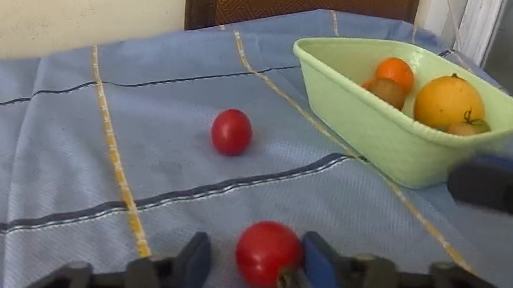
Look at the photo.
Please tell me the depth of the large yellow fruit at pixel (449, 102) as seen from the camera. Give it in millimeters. 249 millimetres
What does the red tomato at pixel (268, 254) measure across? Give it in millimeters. 30 millimetres
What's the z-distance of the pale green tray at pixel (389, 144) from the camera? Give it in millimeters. 219 millimetres
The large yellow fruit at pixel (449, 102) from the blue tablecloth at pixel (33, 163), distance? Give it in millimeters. 298 millimetres
